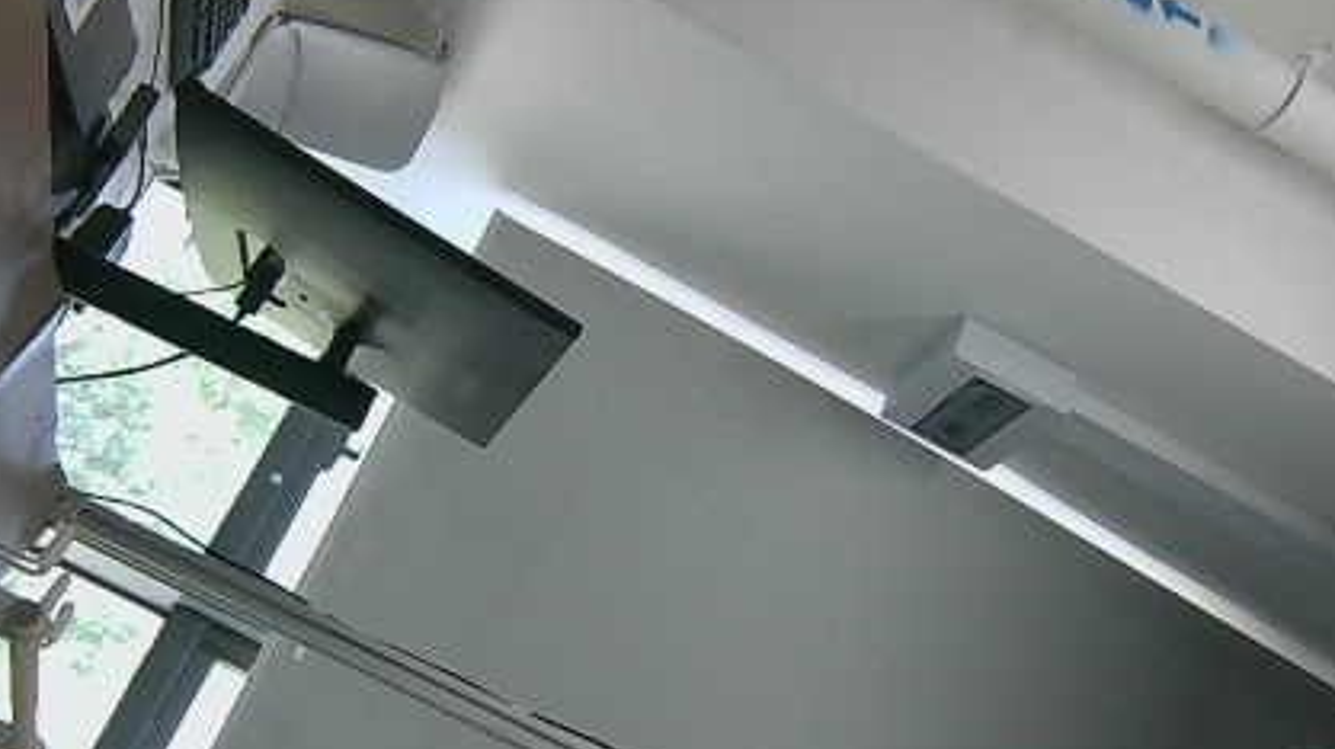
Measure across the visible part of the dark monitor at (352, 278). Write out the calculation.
Physical size ≈ 31.3 cm
Endpoints: (181, 171), (528, 388)
Size in pixels = √((528 − 181)² + (388 − 171)²) = 409 px
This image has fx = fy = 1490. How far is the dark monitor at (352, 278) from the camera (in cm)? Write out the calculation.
Distance = focal length × physical size ÷ size in pixels = 1490 × 31.3 ÷ 409 = 114.0 cm
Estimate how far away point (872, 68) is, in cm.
237.3
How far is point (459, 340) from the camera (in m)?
1.154
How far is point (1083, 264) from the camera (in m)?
2.432
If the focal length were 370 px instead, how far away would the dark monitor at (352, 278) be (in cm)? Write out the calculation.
Distance = focal length × physical size ÷ size in pixels = 370 × 31.3 ÷ 409 = 28.3 cm
